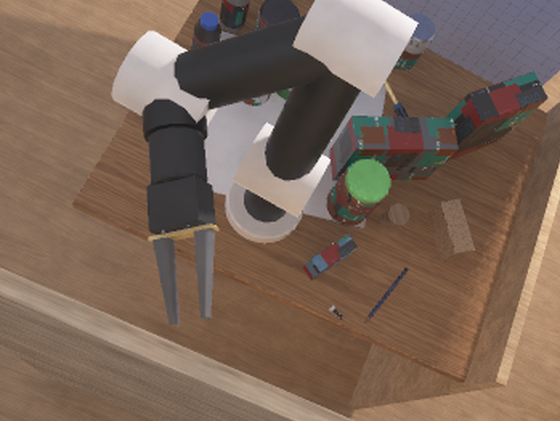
- Tell me whether point (332, 71) is closer to the camera than point (255, 235).
- yes
- Looking at this photo, is the box seen at (495, 111) or point (243, 52) farther from where the picture was taken?
- the box seen at (495, 111)
- Estimate the distance between the camera and the jar seen at (358, 192).
- 46.5 in
- Estimate how far from the lens point (278, 325) is.
- 80.7 in
- How far is point (164, 241) from where the picture was taken?
- 35.7 in
